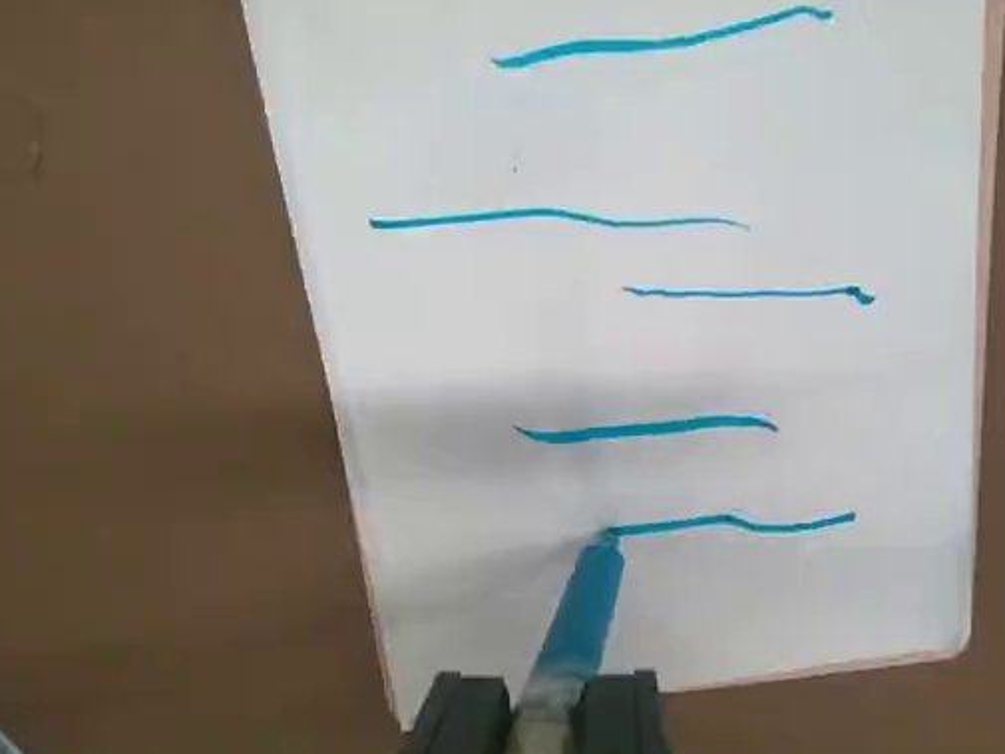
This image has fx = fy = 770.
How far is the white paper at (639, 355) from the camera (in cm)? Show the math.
Physical size: about 22.1 cm
Edges: (321, 355), (978, 355)
Apparent size = 978 - 321 = 657 px
Distance from the camera = focal length * physical size / apparent size = 770 * 22.1 / 657 = 25.9 cm
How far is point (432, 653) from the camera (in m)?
0.277
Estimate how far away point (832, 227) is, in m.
0.249
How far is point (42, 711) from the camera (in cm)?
26.9
